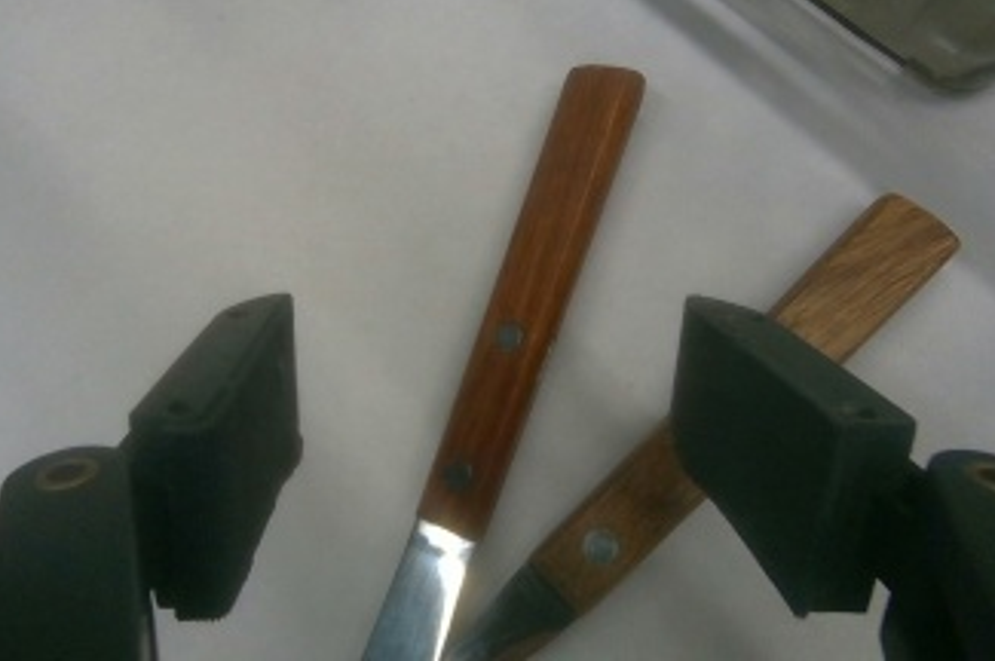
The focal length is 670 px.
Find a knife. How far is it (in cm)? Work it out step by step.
Position in the image: (598, 102)
Endpoints: (472, 355), (538, 378)
Size in the image = sqrt((538 - 472)**2 + (378 - 355)**2) = 70 px
Real size ~ 1.3 cm
Distance from the camera = focal length * real size / size in the image = 670 * 1.3 / 70 = 12.4 cm
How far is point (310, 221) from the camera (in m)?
0.150
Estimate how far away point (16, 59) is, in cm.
17.3
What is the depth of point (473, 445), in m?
0.122
